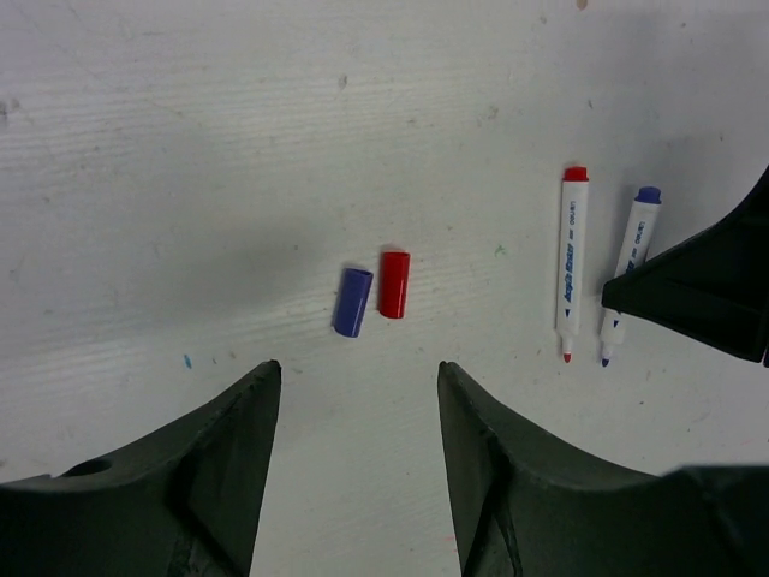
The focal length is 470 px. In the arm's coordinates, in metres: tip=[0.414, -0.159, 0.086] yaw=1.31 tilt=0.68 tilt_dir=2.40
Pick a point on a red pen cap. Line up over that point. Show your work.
Red pen cap: at (393, 283)
Where the gripper would land: (316, 308)
Gap right in the image ≈ 0.035 m
Gap up in the image ≈ 0.010 m
Image right, in the arm's axes = (cos(yaw), sin(yaw)) = (cos(1.31), sin(1.31)) = (0.258, 0.966)
Image up, in the arm's axes = (-sin(yaw), cos(yaw)) = (-0.966, 0.258)
Move = gap right * image right + gap up * image up = 0.035 * (0.258, 0.966) + 0.010 * (-0.966, 0.258) = (-0.001, 0.036) m
Target = tip + move = (0.414, -0.159) + (-0.001, 0.036) = (0.413, -0.123) m
Length of the move = sqrt((-0.001)^2 + 0.036^2) = 0.036 m
Lined up before moving (within 0.02 m)? 0.036 >= 0.02, so no
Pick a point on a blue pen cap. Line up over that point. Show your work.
Blue pen cap: at (356, 281)
Where the gripper would land: (316, 308)
Gap right in the image ≈ 0.016 m
Gap up in the image ≈ 0.013 m
Image right, in the arm's axes = (cos(yaw), sin(yaw)) = (cos(1.31), sin(1.31)) = (0.258, 0.966)
Image up, in the arm's axes = (-sin(yaw), cos(yaw)) = (-0.966, 0.258)
Move = gap right * image right + gap up * image up = 0.016 * (0.258, 0.966) + 0.013 * (-0.966, 0.258) = (-0.008, 0.019) m
Target = tip + move = (0.414, -0.159) + (-0.008, 0.019) = (0.406, -0.140) m
Length of the move = sqrt((-0.008)^2 + 0.019^2) = 0.021 m
Lined up before moving (within 0.02 m)? 0.021 >= 0.02, so no
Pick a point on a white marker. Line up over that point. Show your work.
White marker: at (574, 179)
Where the gripper would land: (316, 308)
Gap right in the image ≈ 0.135 m
Gap up in the image ≈ 0.058 m
Image right, in the arm's axes = (cos(yaw), sin(yaw)) = (cos(1.31), sin(1.31)) = (0.258, 0.966)
Image up, in the arm's axes = (-sin(yaw), cos(yaw)) = (-0.966, 0.258)
Move = gap right * image right + gap up * image up = 0.135 * (0.258, 0.966) + 0.058 * (-0.966, 0.258) = (-0.021, 0.145) m
Target = tip + move = (0.414, -0.159) + (-0.021, 0.145) = (0.393, -0.014) m
Length of the move = sqrt((-0.021)^2 + 0.145^2) = 0.147 m
Lined up before moving (within 0.02 m)? 0.147 >= 0.02, so no
